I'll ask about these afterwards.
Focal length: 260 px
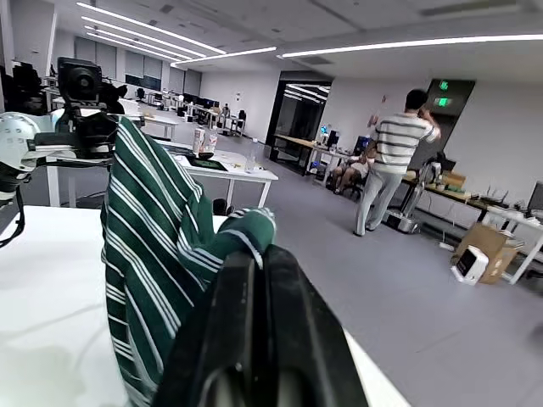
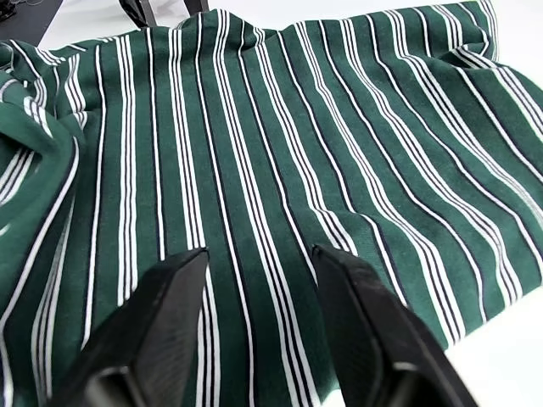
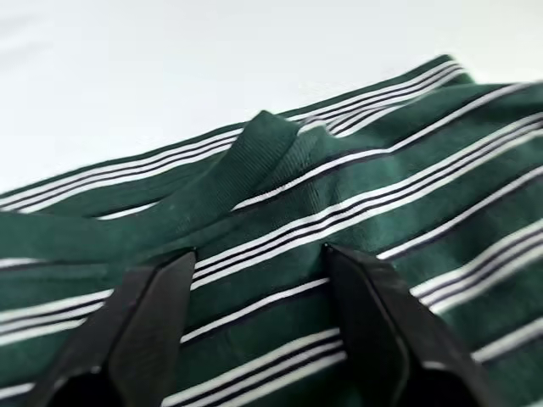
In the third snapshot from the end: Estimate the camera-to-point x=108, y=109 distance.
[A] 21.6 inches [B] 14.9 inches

B

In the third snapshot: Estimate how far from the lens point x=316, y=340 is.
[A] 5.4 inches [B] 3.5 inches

B

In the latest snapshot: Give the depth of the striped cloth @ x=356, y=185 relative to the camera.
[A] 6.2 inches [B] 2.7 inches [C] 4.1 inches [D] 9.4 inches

C

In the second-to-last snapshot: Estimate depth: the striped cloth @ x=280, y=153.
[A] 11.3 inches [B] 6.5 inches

B

